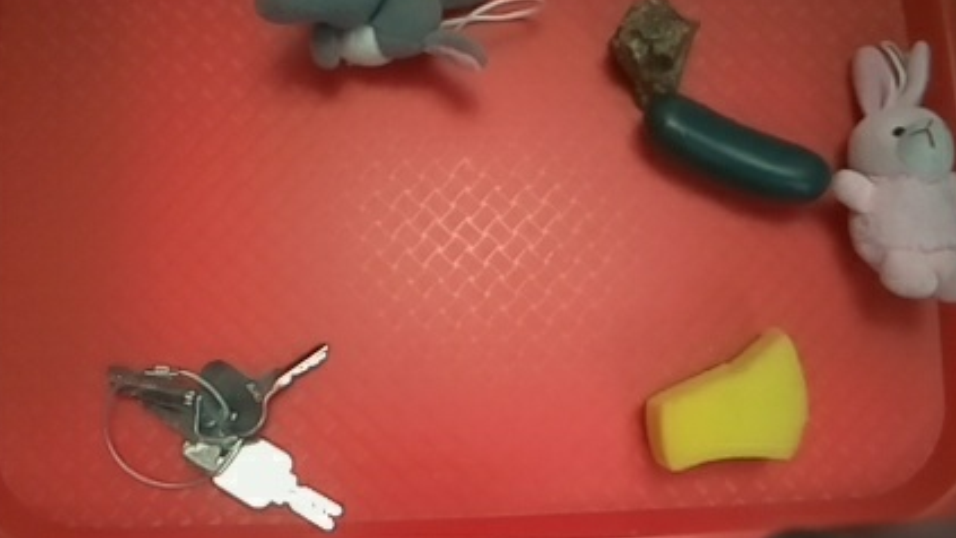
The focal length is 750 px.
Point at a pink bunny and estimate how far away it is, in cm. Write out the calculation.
Location: (905, 181)
Endpoints: (831, 190), (955, 165)
Size in the image = √((955 - 831)² + (190 - 165)²) = 126 px
Real size ≈ 4.7 cm
Distance = focal length × real size / size in the image = 750 × 4.7 / 126 = 28.0 cm
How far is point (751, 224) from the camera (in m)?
0.295
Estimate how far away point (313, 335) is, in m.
0.287
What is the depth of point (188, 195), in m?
0.288
